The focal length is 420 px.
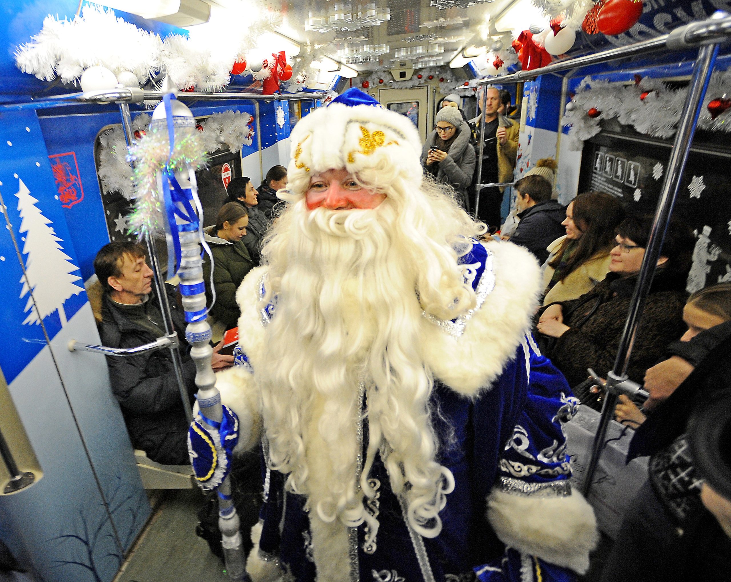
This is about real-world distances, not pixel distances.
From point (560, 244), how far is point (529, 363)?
1982 millimetres

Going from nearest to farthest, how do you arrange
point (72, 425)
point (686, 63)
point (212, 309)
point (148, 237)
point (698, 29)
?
point (698, 29), point (148, 237), point (72, 425), point (686, 63), point (212, 309)

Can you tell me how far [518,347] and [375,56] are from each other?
21.0 feet

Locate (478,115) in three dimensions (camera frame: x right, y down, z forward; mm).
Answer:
(1891, -2938, 7039)

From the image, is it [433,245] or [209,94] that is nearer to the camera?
[433,245]

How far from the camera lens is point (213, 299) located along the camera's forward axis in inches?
44.2

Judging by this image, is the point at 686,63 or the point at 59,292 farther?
the point at 686,63

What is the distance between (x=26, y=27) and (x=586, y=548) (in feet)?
8.99

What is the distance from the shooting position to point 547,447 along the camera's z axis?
116 cm

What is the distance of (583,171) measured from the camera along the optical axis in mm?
3938

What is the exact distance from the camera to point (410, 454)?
103 cm

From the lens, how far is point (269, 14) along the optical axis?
124 inches

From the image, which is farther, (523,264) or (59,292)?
(59,292)

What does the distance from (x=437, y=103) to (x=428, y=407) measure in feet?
43.5

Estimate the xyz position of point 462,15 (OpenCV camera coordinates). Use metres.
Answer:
(0.88, -2.51, 3.82)

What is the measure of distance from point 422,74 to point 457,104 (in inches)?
302

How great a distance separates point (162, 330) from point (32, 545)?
1.04m

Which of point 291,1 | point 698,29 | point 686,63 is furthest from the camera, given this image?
point 291,1

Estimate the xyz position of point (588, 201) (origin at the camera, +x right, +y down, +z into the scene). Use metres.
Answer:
(1.36, -0.54, 2.56)

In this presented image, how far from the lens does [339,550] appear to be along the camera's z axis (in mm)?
1190

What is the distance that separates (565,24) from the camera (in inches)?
107

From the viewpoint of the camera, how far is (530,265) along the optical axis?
1181mm

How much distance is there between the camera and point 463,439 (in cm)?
114
